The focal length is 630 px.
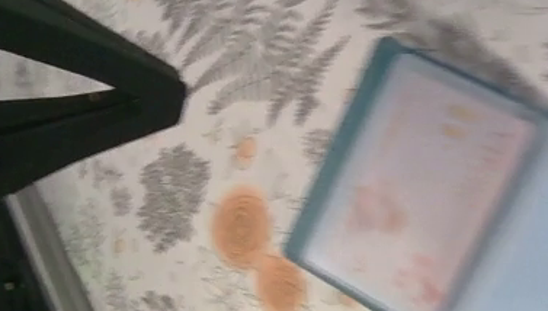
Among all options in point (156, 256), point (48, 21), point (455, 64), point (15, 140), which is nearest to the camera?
point (48, 21)

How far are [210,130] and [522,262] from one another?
0.631ft

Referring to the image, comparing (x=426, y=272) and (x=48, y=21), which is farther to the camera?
(x=426, y=272)

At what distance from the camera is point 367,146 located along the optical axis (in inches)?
9.88

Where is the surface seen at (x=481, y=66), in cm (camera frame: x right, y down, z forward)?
(8.6, -3.7, 25.1)

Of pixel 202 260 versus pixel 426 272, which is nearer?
pixel 426 272

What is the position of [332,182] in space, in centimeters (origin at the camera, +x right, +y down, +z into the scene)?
(2.5, 1.1, 25.9)

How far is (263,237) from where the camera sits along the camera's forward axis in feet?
1.031

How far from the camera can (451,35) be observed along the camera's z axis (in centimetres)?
26.3

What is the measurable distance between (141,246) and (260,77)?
0.125 m

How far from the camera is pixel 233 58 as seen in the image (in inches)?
13.74

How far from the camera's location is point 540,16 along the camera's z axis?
0.238 meters

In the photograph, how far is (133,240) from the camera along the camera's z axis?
382 millimetres

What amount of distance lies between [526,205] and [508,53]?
0.065m

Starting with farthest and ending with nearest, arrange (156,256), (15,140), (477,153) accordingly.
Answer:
(156,256)
(477,153)
(15,140)

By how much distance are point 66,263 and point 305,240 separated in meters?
0.221

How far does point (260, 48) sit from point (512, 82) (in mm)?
141

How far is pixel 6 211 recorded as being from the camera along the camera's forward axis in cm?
47.3

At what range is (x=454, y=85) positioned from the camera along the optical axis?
0.774ft

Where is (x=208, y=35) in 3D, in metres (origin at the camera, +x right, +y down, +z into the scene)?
(-0.036, -0.068, 0.365)

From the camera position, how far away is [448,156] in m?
0.236

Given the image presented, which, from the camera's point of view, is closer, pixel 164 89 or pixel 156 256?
pixel 164 89

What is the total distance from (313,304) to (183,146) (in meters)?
0.127
